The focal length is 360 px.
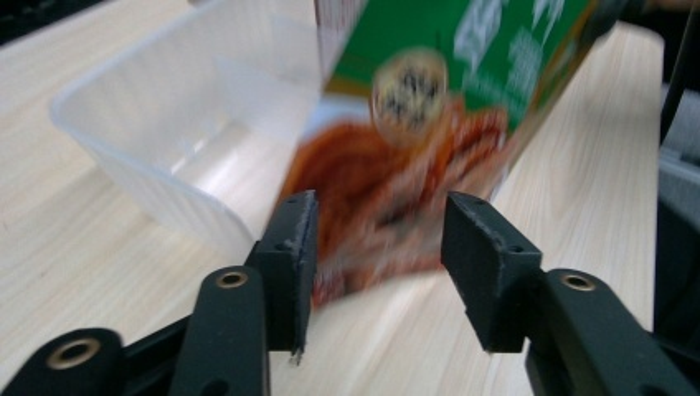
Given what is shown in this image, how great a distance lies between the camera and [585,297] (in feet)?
0.21

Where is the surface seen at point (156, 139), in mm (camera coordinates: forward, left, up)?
(251, 137, 41)

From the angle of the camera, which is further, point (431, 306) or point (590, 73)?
point (590, 73)

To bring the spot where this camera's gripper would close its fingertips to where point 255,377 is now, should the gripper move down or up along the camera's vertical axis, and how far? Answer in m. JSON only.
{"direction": "down", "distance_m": 0.016}

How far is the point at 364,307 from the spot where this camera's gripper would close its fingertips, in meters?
0.12

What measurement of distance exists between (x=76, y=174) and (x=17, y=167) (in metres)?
0.05

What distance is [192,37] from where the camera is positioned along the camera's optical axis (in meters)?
0.25

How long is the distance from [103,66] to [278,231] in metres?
0.19

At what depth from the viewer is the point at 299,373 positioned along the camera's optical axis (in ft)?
0.65

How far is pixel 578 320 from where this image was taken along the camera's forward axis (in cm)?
5.7

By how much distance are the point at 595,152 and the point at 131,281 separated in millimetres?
377

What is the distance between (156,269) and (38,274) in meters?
0.07

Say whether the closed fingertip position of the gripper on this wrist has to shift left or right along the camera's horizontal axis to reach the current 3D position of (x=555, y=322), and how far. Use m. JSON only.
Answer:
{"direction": "right", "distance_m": 0.026}

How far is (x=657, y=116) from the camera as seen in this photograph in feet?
1.15

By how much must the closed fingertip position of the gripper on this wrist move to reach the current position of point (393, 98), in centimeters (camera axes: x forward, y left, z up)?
(1.6, -0.6, 4.4)

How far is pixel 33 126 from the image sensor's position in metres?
0.30

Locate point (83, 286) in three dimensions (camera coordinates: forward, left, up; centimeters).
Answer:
(21.8, 16.3, -5.4)

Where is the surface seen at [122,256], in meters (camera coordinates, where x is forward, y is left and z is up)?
(0.231, 0.147, -0.038)

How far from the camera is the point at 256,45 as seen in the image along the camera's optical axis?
0.31m

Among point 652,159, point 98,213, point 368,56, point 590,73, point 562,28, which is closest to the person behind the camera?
point 368,56

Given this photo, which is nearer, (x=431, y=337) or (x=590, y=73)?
(x=431, y=337)

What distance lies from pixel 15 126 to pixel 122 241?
0.17 metres

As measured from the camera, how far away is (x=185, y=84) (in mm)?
258

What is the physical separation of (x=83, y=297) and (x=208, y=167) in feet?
0.39

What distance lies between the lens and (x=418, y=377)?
0.20m

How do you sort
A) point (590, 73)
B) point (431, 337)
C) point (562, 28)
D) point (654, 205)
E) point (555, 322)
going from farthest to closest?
point (590, 73) → point (654, 205) → point (431, 337) → point (562, 28) → point (555, 322)
